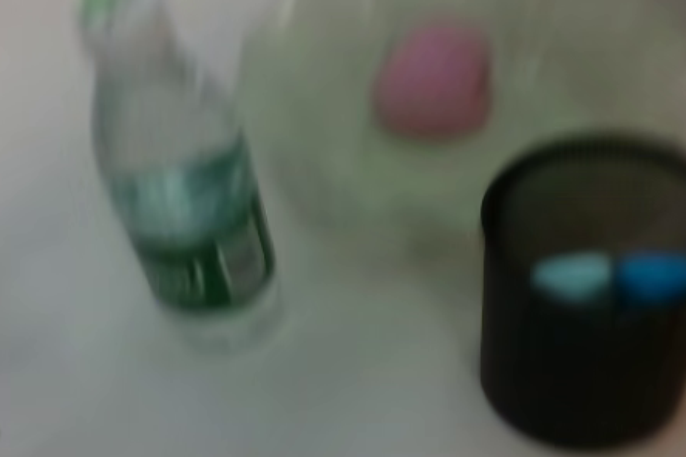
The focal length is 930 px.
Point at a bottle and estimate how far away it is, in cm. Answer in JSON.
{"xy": [186, 199], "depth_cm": 36.0}
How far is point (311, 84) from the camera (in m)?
0.50
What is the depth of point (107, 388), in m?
0.41
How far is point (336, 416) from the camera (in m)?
0.39
